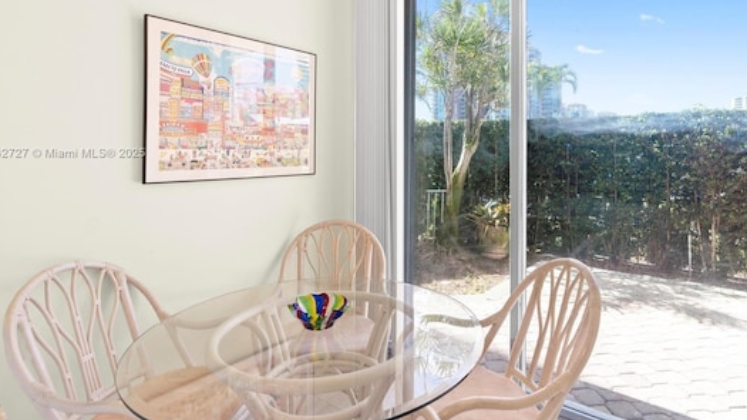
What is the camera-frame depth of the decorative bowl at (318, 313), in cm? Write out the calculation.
Edge pixels: (288, 309), (347, 299)
True size across the view ≈ 21.3 cm
Apparent size = √((347 - 288)² + (309 - 299)²) = 60 px
Focal length ≈ 450 px
Distance from the camera = focal length · true size / apparent size = 450 · 21.3 / 60 = 159.8 cm
